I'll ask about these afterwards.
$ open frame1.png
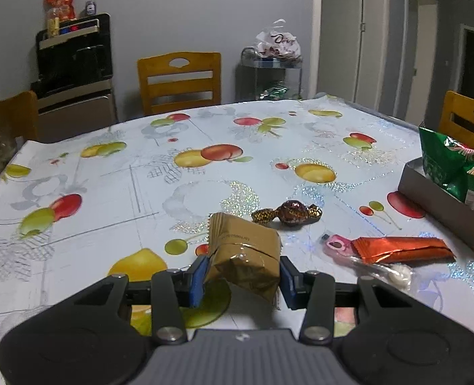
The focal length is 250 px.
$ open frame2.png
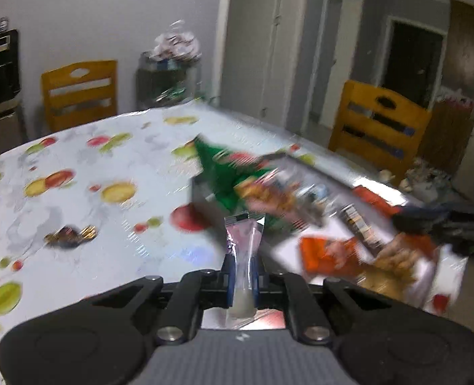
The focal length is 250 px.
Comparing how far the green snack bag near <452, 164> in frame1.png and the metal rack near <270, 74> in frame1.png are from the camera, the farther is the metal rack.
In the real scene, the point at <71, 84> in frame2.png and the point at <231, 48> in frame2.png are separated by 1.991 metres, point to point.
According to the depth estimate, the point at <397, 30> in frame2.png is 2.587 metres from the camera.
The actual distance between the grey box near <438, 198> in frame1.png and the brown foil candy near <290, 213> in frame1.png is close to 0.182 metres.
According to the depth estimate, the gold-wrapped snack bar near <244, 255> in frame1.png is 0.132 metres from the camera.
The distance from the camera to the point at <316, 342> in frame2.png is 0.053 metres.
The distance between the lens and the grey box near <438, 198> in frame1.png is 0.213 metres.
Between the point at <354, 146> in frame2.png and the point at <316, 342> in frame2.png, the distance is 1.145 metres.
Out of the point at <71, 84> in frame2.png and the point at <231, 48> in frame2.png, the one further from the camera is the point at <231, 48> in frame2.png.
